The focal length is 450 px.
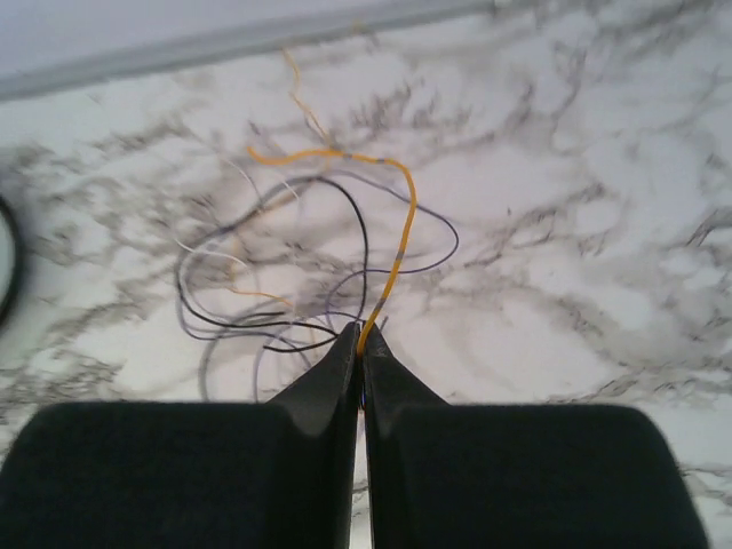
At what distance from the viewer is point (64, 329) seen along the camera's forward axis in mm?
402

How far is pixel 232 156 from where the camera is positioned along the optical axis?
406mm

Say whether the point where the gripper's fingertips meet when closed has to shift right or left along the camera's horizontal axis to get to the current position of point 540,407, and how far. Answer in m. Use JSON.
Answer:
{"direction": "right", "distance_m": 0.019}

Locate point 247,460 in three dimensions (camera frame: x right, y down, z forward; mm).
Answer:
(-8, 13, 31)

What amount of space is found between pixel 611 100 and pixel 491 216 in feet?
0.46

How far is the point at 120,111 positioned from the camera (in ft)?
1.41

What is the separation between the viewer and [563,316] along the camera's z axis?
34.4cm

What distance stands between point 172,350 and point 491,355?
0.873ft

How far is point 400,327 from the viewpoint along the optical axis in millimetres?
360

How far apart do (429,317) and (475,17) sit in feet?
0.88

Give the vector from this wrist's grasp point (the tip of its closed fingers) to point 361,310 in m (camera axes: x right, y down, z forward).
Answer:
(0.000, 0.009, 0.218)

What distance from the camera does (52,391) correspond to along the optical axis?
15.51 inches

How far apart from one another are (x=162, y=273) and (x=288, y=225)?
0.398ft

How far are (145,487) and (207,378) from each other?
373 millimetres

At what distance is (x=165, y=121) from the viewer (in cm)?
42.1

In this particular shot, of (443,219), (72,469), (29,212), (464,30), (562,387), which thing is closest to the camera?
(72,469)

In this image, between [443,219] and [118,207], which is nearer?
[443,219]

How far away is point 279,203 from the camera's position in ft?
1.28

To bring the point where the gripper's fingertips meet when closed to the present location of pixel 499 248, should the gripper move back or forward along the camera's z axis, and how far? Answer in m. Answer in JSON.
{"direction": "forward", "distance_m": 0.210}

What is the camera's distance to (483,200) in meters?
0.37

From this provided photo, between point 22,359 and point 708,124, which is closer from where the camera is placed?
point 708,124

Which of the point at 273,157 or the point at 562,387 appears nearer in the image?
the point at 562,387

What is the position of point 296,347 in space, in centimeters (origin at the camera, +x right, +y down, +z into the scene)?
(-5.9, 5.8, 36.9)

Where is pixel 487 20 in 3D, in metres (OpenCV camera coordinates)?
(0.105, -0.226, 0.392)

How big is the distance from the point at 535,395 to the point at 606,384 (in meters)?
0.05

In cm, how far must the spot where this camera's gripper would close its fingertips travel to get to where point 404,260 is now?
22.5

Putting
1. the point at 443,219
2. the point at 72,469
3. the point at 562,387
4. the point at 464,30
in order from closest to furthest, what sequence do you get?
the point at 72,469, the point at 562,387, the point at 443,219, the point at 464,30
